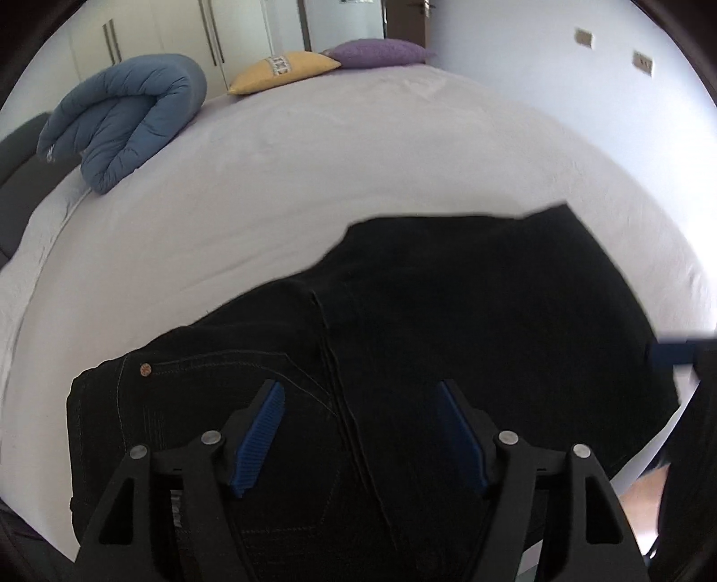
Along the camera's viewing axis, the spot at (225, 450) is 6.5 centimetres out.
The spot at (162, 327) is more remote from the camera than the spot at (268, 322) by 3.7 centimetres.
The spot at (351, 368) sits 16.3 centimetres from the camera.
